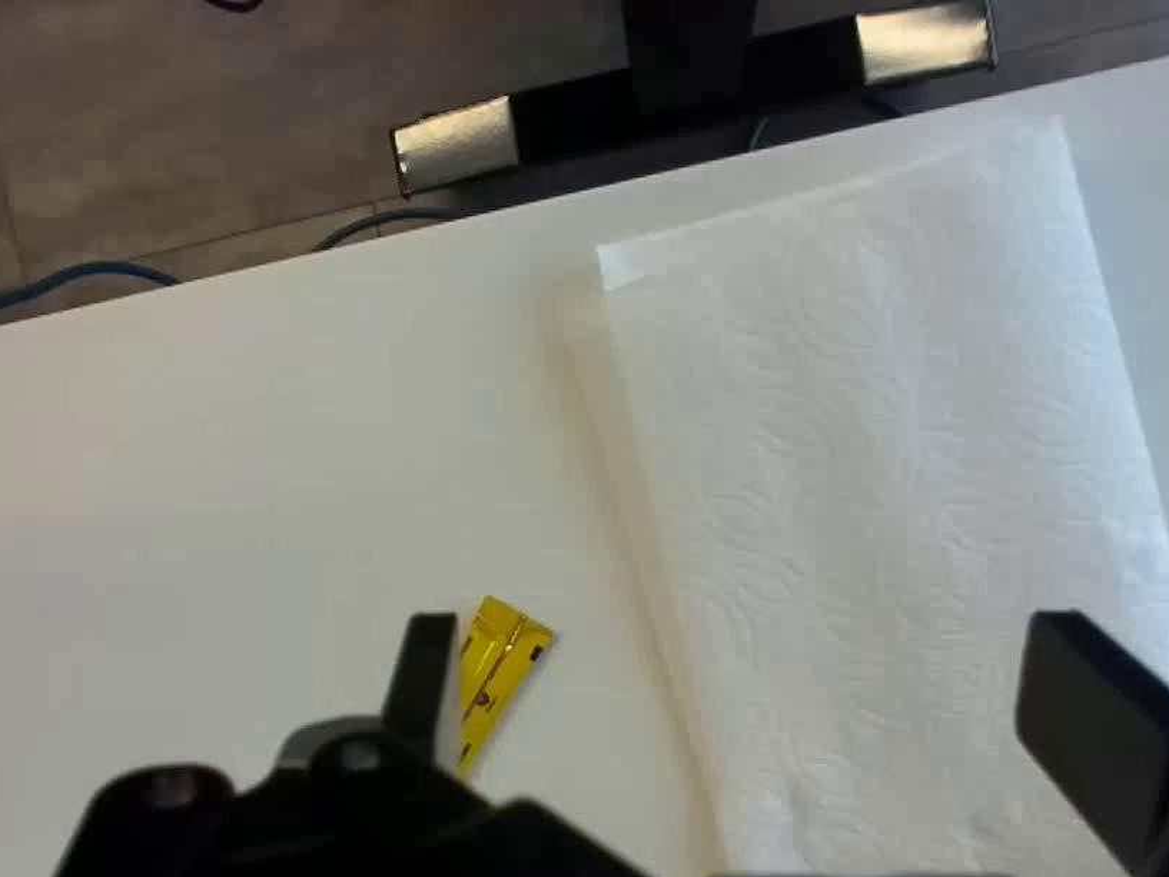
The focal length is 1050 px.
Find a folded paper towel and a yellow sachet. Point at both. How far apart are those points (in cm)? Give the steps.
Folded paper towel: at (884, 502), depth ~ 36.3 cm
Yellow sachet: at (501, 673), depth ~ 39.9 cm
Offset in the image plane ~ 14.9 cm
Depth offset = 39.9 - 36.3 = 3.6 cm
Total distance = sqrt(offset in the image plane**2 + depth offset**2) = sqrt(14.9**2 + 3.6**2) = 15.3 cm
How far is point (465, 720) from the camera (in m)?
0.402
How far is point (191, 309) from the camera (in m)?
0.407
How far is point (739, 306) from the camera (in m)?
0.362
